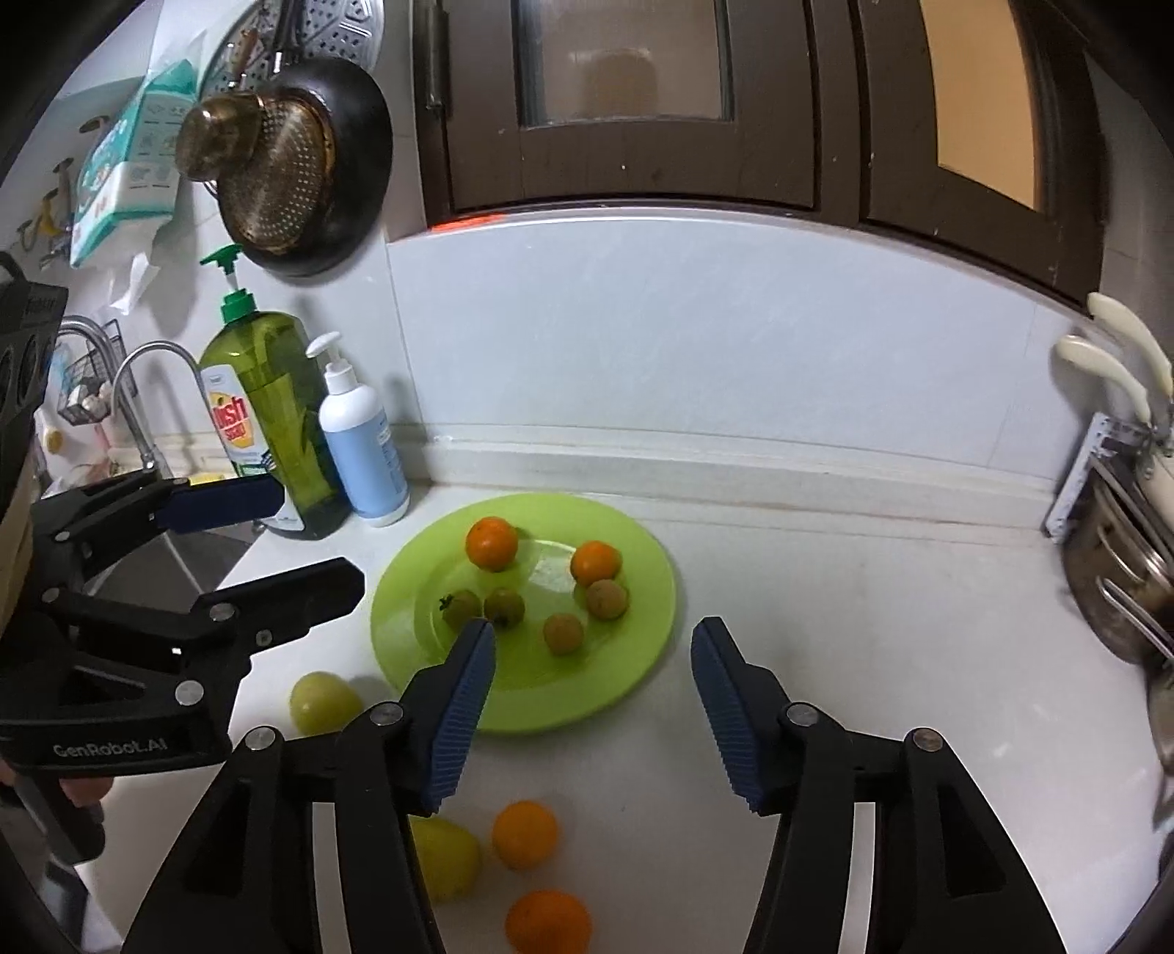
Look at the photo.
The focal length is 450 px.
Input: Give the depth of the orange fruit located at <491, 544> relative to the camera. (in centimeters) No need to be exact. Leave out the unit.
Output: 33
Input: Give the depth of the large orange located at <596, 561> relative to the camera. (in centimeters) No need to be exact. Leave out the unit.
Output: 32
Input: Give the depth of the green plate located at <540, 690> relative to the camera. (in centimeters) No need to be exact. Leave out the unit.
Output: 26
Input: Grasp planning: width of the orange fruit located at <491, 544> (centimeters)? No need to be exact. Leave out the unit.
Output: 4
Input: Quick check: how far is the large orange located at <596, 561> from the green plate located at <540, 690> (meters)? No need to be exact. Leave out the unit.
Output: 0.10
